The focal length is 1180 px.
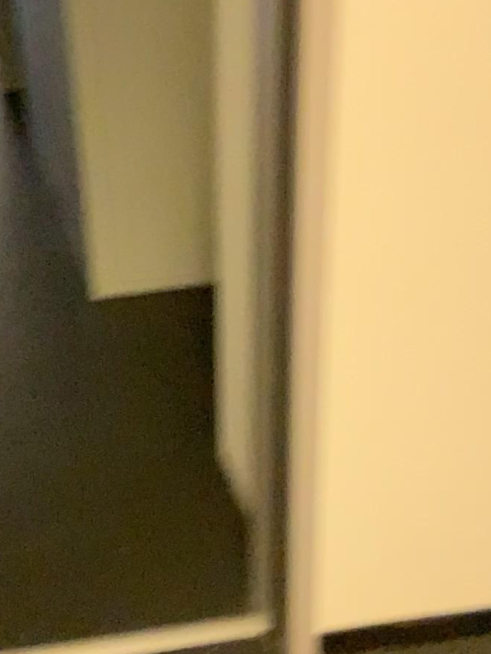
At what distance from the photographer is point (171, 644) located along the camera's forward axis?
5.55 ft

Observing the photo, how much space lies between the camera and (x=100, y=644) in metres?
1.69

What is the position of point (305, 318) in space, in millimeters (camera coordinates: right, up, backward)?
(70, 10, -1424)

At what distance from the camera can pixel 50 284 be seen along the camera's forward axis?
287 cm

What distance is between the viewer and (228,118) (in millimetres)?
1670

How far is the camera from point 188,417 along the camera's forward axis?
2288mm

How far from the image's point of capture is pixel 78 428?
7.39 feet

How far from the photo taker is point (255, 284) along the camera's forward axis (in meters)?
1.50

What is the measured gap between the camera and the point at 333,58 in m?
1.30

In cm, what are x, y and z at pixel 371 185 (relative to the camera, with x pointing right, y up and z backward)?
(14, 16, -138)

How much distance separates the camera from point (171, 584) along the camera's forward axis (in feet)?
5.93

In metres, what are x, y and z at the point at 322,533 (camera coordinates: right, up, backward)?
(0.10, -0.27, -1.57)
